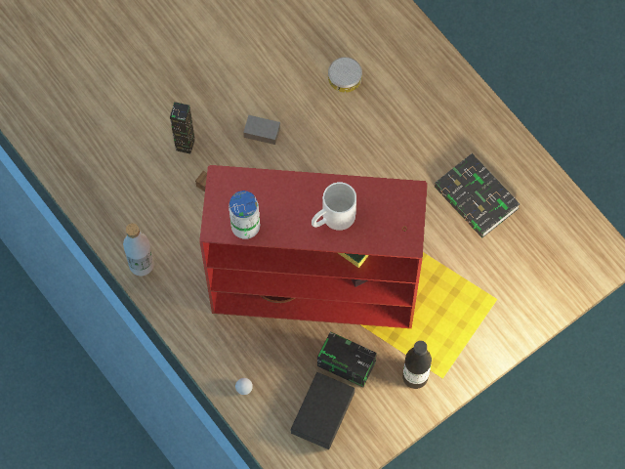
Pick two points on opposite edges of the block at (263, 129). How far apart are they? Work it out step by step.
Real size ~ 8.2 cm
Edge pixels: (245, 125), (277, 133)
Apparent size = sqrt((277 - 245)**2 + (133 - 125)**2) = 33 px
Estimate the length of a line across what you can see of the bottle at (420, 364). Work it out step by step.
Real size ~ 5.7 cm
Edge pixels: (404, 362), (429, 366)
Apparent size = sqrt((429 - 404)**2 + (366 - 362)**2) = 25 px
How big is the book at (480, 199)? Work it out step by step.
Real size ~ 17.8 cm
Edge pixels: (452, 169), (501, 222)
Apparent size = sqrt((501 - 452)**2 + (222 - 169)**2) = 72 px
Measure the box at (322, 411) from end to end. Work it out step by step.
Real size ~ 15.5 cm
Edge pixels: (309, 441), (336, 380)
Apparent size = sqrt((336 - 309)**2 + (441 - 380)**2) = 67 px
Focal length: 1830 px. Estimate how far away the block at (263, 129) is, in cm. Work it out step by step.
Distance from the camera = focal length * real size / apparent size = 1830 * 8.2 / 33 = 454.7 cm
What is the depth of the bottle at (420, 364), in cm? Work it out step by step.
Distance from the camera = focal length * real size / apparent size = 1830 * 5.7 / 25 = 417.2 cm
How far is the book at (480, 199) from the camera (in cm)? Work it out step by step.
Distance from the camera = focal length * real size / apparent size = 1830 * 17.8 / 72 = 452.4 cm
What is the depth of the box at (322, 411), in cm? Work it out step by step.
Distance from the camera = focal length * real size / apparent size = 1830 * 15.5 / 67 = 423.4 cm
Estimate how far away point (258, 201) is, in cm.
392.5
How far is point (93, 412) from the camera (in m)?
5.168
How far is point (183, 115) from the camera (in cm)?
431.1
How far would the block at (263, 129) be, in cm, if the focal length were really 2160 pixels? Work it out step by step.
Distance from the camera = focal length * real size / apparent size = 2160 * 8.2 / 33 = 536.7 cm
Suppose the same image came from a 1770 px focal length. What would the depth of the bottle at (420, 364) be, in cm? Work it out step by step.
Distance from the camera = focal length * real size / apparent size = 1770 * 5.7 / 25 = 403.6 cm
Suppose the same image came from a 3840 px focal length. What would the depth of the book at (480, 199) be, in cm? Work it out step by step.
Distance from the camera = focal length * real size / apparent size = 3840 * 17.8 / 72 = 949.3 cm
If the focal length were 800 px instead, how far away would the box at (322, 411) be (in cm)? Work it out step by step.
Distance from the camera = focal length * real size / apparent size = 800 * 15.5 / 67 = 185.1 cm
